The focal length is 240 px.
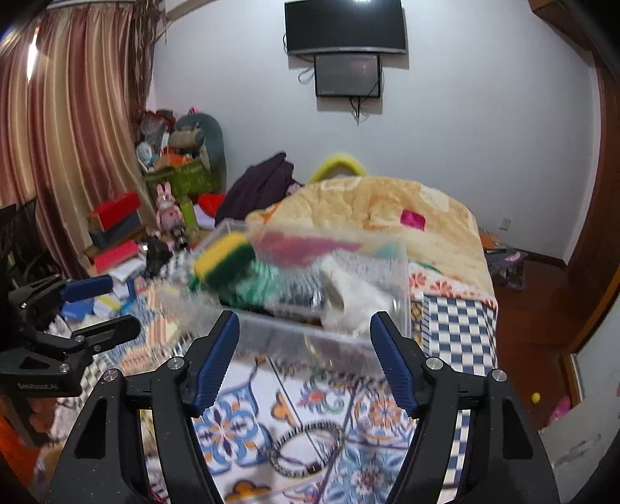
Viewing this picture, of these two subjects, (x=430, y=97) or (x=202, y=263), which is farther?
(x=430, y=97)

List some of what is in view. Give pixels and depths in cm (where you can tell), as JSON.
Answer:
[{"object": "black wire ring", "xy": [306, 446]}, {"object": "yellow-and-green sponge", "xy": [225, 259], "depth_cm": 22.8}, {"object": "yellow-orange blanket", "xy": [386, 204], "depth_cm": 73.8}, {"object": "white cloth", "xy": [353, 294], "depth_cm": 19.9}, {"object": "patterned bedspread", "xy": [349, 407], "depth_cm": 19.1}, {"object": "clear plastic bin", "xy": [310, 337]}]

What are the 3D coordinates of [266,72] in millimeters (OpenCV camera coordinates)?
(-244, -1249, 1258)

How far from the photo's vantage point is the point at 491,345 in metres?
0.213

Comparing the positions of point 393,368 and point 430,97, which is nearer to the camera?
point 393,368

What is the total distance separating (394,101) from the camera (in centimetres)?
115.4

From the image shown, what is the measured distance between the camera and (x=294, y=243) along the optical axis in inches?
13.06

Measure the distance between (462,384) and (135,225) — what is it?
4.353 feet

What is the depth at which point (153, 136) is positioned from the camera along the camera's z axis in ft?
4.930

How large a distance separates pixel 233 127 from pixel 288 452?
6.134ft

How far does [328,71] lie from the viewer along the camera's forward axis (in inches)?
43.36

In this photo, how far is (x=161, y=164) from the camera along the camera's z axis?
1347mm

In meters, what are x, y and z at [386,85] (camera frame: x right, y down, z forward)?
(0.504, -1.037, 1.107)

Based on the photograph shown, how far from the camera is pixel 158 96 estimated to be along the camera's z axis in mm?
1514

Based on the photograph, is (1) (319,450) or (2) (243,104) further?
(2) (243,104)

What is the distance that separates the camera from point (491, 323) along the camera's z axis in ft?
0.828

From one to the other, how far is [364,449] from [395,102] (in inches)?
62.05

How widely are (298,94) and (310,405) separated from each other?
1.636m
